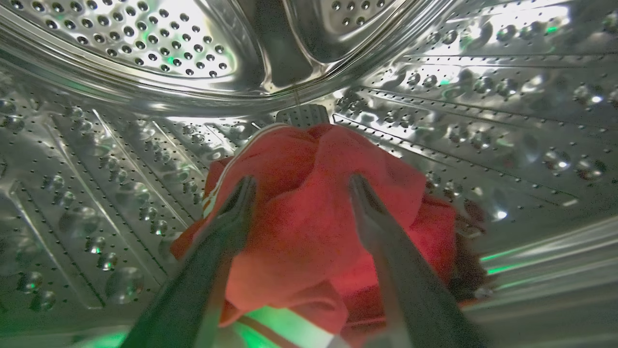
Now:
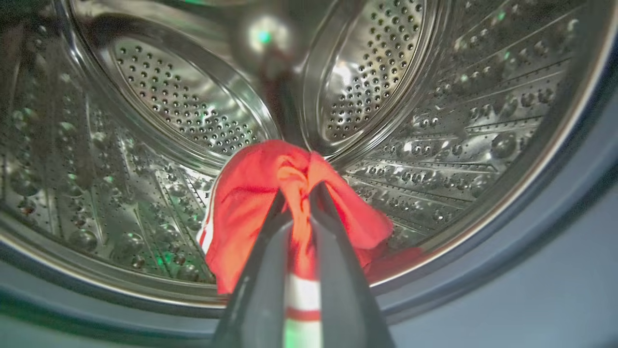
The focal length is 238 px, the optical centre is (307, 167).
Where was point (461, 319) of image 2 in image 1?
out of view
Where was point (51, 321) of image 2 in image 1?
out of view
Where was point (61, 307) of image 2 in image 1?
out of view
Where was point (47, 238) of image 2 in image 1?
out of view
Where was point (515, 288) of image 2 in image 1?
out of view
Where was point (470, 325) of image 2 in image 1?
out of view
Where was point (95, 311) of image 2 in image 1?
out of view
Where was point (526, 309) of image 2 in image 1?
out of view
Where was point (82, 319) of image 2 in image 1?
out of view
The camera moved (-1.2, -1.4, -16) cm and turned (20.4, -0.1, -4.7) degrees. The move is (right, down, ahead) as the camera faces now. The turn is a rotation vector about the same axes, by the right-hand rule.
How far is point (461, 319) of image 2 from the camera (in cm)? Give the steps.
In image 1: out of view, so can't triangulate
Estimated depth ~ 15.4 cm
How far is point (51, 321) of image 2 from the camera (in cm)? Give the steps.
In image 1: out of view, so can't triangulate
Estimated depth ~ 11.9 cm
